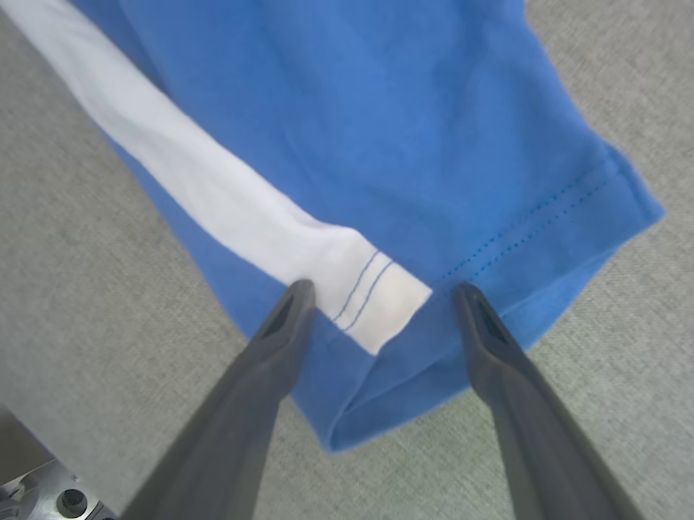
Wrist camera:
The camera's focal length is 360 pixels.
From the viewpoint of this shot, is the spot at pixel column 187, row 139 under 8cm away? (yes/no) Answer: no
Could you estimate how far the spot at pixel column 571, row 348 is from the camera? Tell me briefly. Answer: I'd say 10.5cm.
Is the spot at pixel column 625, row 407 nearer the camera than the spot at pixel column 546, row 454, or is it the reverse? Tell me briefly. Answer: Going with the spot at pixel column 546, row 454.
